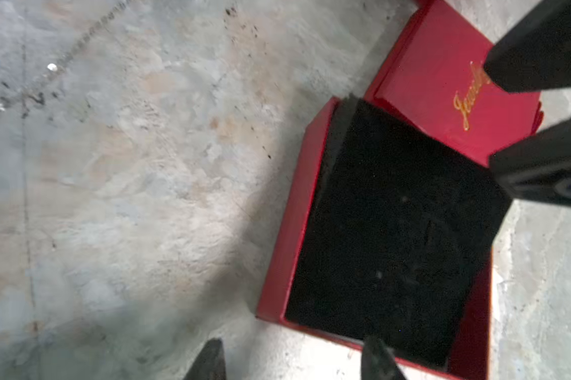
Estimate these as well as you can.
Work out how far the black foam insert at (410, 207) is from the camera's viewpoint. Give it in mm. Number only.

127

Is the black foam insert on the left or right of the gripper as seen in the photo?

right

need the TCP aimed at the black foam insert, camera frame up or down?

up

